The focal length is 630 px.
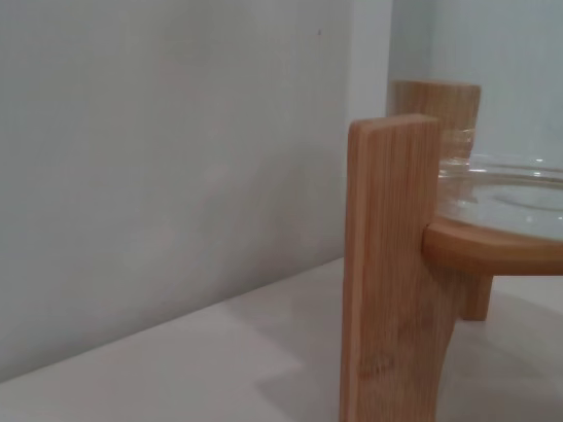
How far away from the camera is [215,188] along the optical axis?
395 mm

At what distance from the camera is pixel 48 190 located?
0.324 meters

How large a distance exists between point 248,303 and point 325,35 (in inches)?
7.31

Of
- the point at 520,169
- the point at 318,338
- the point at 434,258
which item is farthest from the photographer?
the point at 318,338

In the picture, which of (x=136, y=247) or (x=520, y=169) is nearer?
(x=520, y=169)

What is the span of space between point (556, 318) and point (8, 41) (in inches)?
13.38

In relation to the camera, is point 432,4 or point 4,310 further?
point 4,310

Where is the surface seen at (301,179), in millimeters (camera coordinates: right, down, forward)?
(14, -22, 445)

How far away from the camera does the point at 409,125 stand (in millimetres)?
223

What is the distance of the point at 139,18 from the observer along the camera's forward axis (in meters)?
0.331

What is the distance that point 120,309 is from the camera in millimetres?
371

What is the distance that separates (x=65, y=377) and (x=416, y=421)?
176 mm

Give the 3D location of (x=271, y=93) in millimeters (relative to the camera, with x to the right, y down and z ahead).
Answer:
(-7, -76, 405)

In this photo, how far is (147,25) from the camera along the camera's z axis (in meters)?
0.335

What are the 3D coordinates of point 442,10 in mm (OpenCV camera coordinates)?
(61, -77, 242)

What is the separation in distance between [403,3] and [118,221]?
0.639 feet

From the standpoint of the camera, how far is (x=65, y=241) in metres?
0.337

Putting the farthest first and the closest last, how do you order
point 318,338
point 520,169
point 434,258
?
point 318,338, point 520,169, point 434,258

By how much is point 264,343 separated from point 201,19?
187 mm

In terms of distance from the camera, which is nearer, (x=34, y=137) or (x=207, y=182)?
(x=34, y=137)

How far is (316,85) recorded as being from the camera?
43.1cm

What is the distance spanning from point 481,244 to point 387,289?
3.9 centimetres

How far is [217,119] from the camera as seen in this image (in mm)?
382
